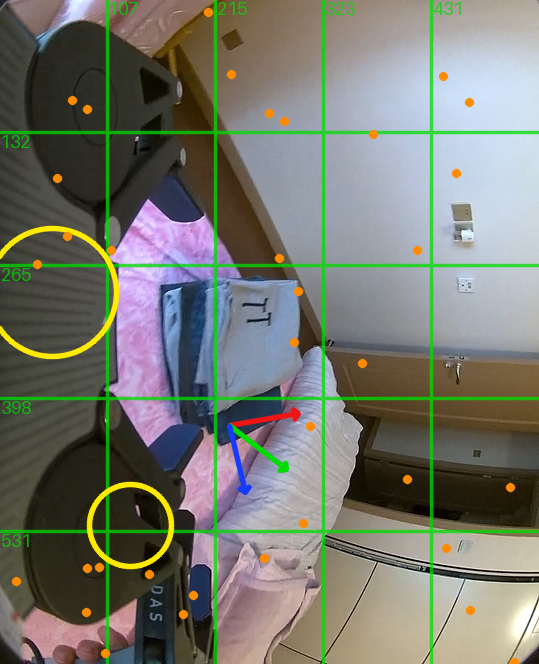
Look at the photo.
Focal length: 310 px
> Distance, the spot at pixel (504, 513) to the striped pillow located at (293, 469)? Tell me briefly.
Roughly 15.1 ft in a straight line.
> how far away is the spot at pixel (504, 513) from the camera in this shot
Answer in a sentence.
I'd estimate 9.6 ft.
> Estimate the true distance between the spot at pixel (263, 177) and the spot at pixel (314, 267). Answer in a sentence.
They're about 2.0 ft apart.
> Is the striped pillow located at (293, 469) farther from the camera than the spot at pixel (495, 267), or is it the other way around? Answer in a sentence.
The spot at pixel (495, 267) lies farther out.
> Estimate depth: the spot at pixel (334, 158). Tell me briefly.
Looks like 4.1 ft.
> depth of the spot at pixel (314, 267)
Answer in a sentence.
I'd say 5.9 ft.
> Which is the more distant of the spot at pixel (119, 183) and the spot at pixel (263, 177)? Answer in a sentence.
My answer is the spot at pixel (263, 177).
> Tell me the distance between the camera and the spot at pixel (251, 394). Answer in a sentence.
It's roughly 2.0 ft from the lens.
